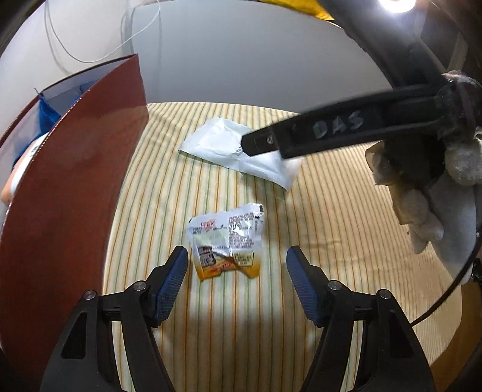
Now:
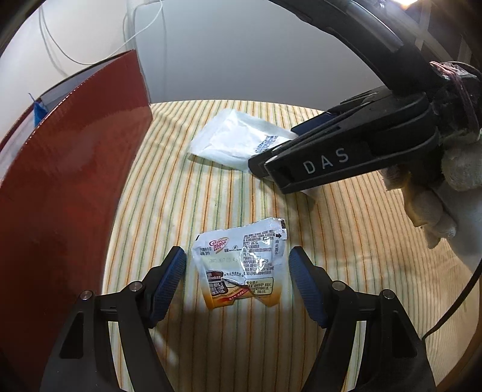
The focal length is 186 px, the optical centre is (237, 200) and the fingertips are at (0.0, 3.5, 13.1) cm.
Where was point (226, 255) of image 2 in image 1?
[214, 232]
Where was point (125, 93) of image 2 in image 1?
[127, 94]
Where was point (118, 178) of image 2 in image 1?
[120, 170]
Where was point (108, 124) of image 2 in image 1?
[110, 121]
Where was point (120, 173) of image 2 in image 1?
[121, 165]
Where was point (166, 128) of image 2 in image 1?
[161, 127]
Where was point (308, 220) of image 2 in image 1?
[284, 207]
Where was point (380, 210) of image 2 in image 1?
[350, 201]
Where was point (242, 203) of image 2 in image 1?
[227, 192]
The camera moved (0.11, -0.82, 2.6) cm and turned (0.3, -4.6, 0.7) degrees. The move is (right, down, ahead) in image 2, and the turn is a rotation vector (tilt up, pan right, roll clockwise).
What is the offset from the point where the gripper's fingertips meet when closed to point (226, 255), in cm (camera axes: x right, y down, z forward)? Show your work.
In image 1: (214, 232)
Lens distortion: small
Corrected for the turn = (214, 232) rotated by (-0.3, 4.6, -0.7) degrees = (229, 233)
Parallax in y = 233 - 255 = -22 px
Pixels from centre = 233 - 200 = 33 px
Depth = (focal length * move down - pixels from centre * move ahead) / parallax = (186 * (-0.82) - 33 * 2.6) / (-22) = (-152.52 - 85.8) / (-22) = -238.32 / (-22) = 10.8 cm
Right of the camera = (x - centre x) * depth / focal length = (226 - 237) * 10.8 / 186 = -0.6 cm
Down from the camera = (y - centre y) * depth / focal length = (255 - 200) * 10.8 / 186 = 3.2 cm
From the fingertips = (right, down, depth) - fingertips = (-0.6, 3.2, 10.8) - (0.0, 3.5, 13.1) = (-0.6, -0.3, -2.3) cm
Would closing now pinch that exact spot? yes
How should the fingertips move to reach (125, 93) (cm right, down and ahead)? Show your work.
In image 1: (127, 94)
Lens distortion: large, but it mostly cancels out here
Corrected for the turn = (127, 94) rotated by (-0.3, 4.6, -0.7) degrees = (145, 101)
Parallax in x = 145 - 125 = 20 px
Pixels from centre = 145 - 237 = -92 px
Depth = (focal length * move right - pixels from centre * move ahead) / parallax = (186 * 0.11 - (-92) * 2.6) / 20 = (20.46 - (-239.2)) / 20 = 259.66 / 20 = 13.0 cm
Right of the camera ~ -10.5 cm
Down from the camera ~ -10.0 cm
From the fingertips = (right, down, depth) - fingertips = (-10.5, -10.0, 13.0) - (0.0, 3.5, 13.1) = (-10.5, -13.5, -0.1) cm
Would closing now pinch that exact spot? no
